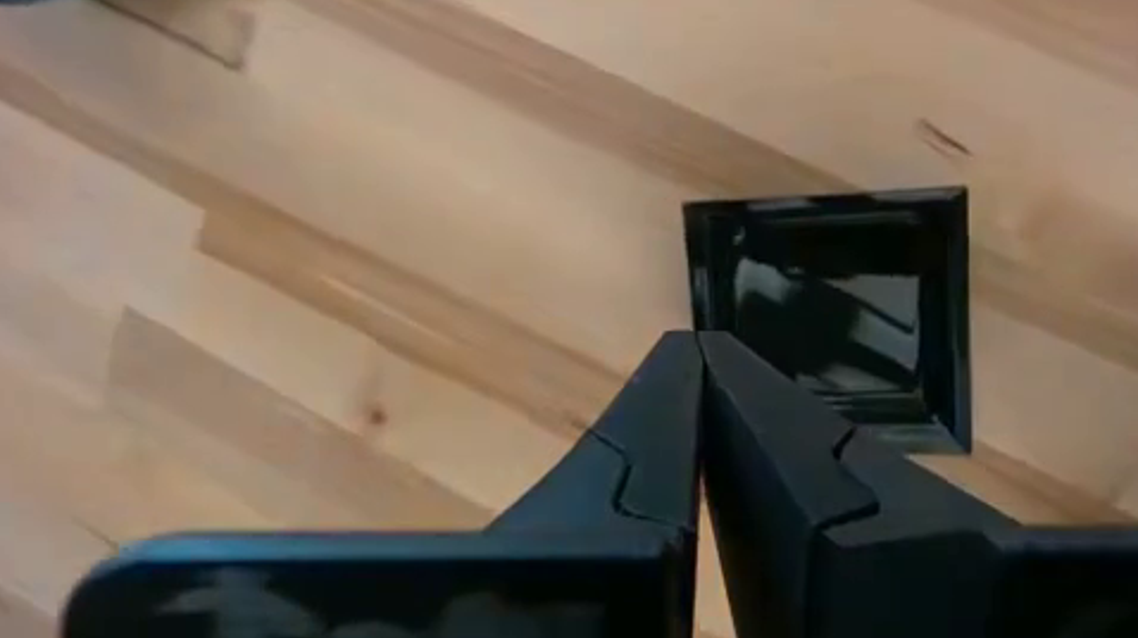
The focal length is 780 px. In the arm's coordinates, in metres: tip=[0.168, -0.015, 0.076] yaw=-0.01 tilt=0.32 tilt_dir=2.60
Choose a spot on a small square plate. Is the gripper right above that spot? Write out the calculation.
Small square plate: at (834, 320)
Spot straight below the gripper: (779, 245)
Gap right in the image ≈ 0.014 m
Gap up in the image ≈ -0.019 m
Image right, in the arm's axes = (cos(yaw), sin(yaw)) = (cos(-0.01), sin(-0.01)) = (1.000, -0.010)
Image up, in the arm's axes = (-sin(yaw), cos(yaw)) = (0.010, 1.000)
Move = gap right * image right + gap up * image up = 0.014 * (1.000, -0.010) + (-0.019) * (0.010, 1.000) = (0.014, -0.019) m
Goal = tip + move = (0.168, -0.015) + (0.014, -0.019) = (0.182, -0.034) m
Length of the move = sqrt(0.014^2 + (-0.019)^2) = 0.024 m
Lined up (within 0.02 m)? 0.024 >= 0.02, so no
